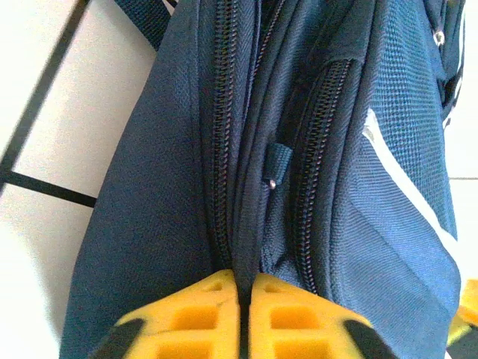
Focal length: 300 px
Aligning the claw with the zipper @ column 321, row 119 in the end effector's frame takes 2 cm right and 5 cm up.
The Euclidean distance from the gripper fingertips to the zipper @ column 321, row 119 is 6 cm.
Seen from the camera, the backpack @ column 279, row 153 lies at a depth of 9 cm.
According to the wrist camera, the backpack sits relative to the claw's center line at 4 cm up.
